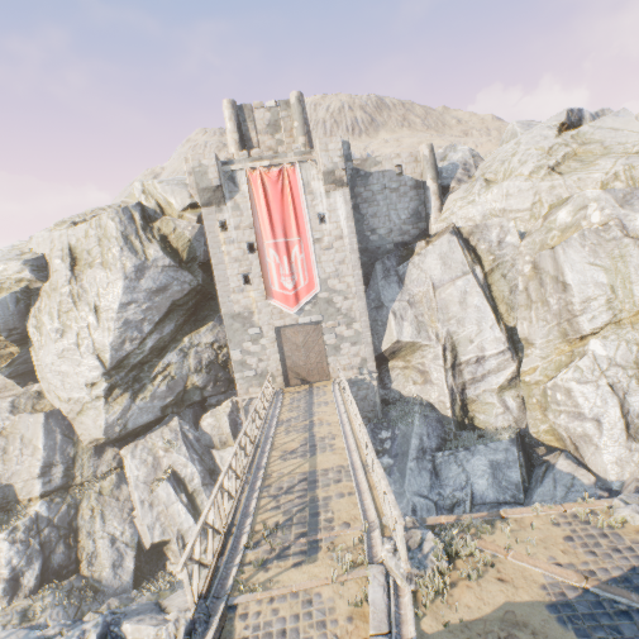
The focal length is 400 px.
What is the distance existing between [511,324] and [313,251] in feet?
42.4

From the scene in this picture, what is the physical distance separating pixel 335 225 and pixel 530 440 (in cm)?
1691

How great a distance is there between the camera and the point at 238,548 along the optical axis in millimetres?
9868

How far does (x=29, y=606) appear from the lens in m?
20.2

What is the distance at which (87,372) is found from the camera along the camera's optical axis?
2531 cm

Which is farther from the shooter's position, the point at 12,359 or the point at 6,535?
the point at 12,359

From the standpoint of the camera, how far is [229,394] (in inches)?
1106

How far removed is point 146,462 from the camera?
2517 cm

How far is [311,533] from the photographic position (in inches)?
390

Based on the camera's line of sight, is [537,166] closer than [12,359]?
Yes

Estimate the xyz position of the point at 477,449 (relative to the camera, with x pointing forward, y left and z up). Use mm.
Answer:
(21262, -8691, -7138)

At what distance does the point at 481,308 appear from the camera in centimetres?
2407

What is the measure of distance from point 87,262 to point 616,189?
102ft

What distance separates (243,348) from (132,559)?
13.2m

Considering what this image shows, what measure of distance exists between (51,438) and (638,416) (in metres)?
31.9

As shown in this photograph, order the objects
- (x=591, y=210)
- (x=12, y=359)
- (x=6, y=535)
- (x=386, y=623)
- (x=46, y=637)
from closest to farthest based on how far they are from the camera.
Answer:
(x=386, y=623) < (x=46, y=637) < (x=591, y=210) < (x=6, y=535) < (x=12, y=359)

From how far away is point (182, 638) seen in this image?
23.8 ft

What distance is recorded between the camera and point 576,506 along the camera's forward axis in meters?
8.64

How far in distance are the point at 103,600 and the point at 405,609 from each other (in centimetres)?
2153

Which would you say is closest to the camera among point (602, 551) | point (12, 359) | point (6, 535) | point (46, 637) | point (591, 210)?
point (602, 551)

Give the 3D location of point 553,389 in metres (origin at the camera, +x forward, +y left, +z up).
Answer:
(20.06, -12.23, -3.63)

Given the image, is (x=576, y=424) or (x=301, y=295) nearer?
(x=576, y=424)

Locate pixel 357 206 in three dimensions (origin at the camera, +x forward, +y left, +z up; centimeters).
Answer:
(2847, -274, 782)
